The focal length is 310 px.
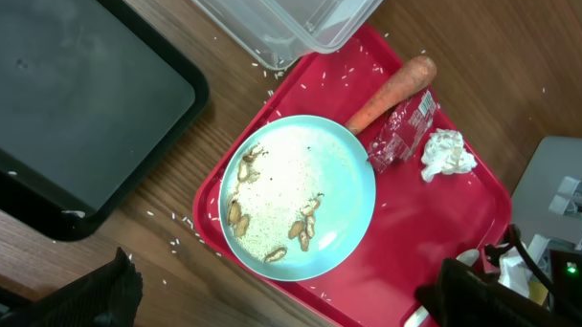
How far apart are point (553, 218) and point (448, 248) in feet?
0.476

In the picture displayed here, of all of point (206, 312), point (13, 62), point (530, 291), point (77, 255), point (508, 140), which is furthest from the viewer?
point (508, 140)

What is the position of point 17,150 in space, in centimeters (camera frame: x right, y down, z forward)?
(-23.0, -1.1, 25.7)

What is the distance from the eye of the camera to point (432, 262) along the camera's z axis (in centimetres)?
44.3

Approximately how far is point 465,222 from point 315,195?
0.839 ft

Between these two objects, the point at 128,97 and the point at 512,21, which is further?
the point at 512,21

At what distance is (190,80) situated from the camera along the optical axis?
0.290m

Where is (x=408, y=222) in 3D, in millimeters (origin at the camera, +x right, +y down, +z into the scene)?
(158, 79, 419)

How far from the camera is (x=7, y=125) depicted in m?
0.253

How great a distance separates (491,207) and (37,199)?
56.7 centimetres

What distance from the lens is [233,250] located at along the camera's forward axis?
1.049 feet

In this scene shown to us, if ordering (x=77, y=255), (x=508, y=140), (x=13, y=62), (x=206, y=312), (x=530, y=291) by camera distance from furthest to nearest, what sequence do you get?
(x=508, y=140) → (x=530, y=291) → (x=206, y=312) → (x=77, y=255) → (x=13, y=62)

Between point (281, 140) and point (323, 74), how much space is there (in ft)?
0.296

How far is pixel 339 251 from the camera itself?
1.210 feet

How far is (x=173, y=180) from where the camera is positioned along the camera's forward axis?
0.310 metres

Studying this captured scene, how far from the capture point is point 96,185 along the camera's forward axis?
278mm

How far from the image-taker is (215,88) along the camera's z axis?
315 millimetres

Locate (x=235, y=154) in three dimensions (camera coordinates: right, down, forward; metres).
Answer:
(-0.055, -0.009, 0.311)

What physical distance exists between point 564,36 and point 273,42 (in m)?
0.499

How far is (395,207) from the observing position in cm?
40.9

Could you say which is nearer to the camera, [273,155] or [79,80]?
[79,80]

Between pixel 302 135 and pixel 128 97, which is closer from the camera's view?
pixel 128 97

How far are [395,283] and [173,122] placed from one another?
350 mm
